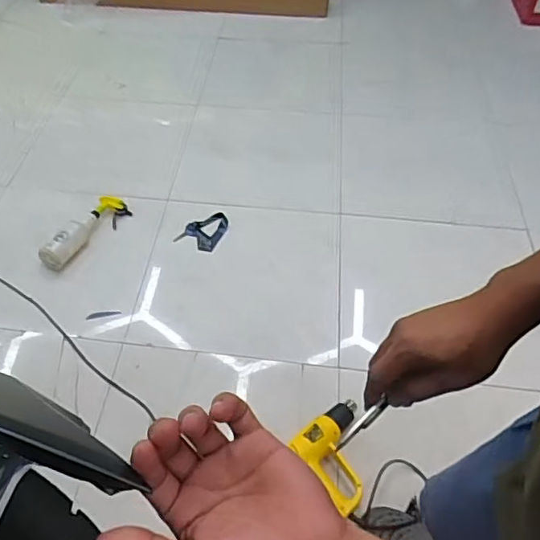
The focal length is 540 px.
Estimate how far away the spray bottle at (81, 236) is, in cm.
179.5
